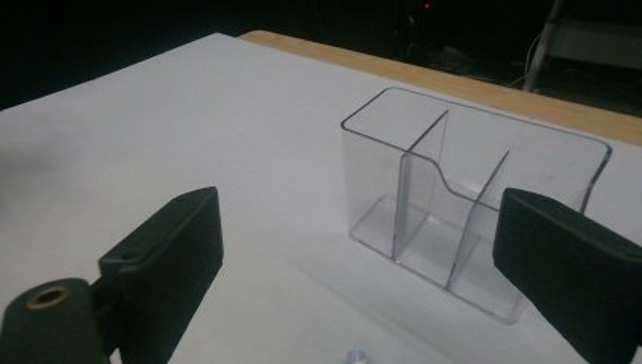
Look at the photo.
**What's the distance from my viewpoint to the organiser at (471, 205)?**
16.1cm

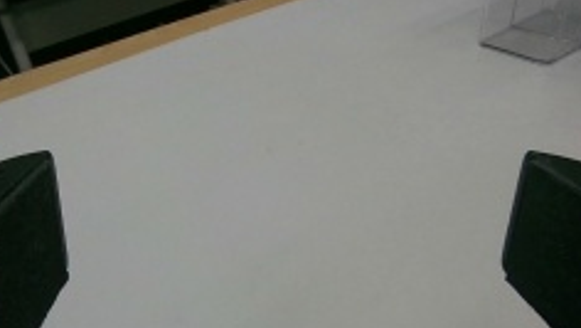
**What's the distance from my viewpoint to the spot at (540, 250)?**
9.6cm

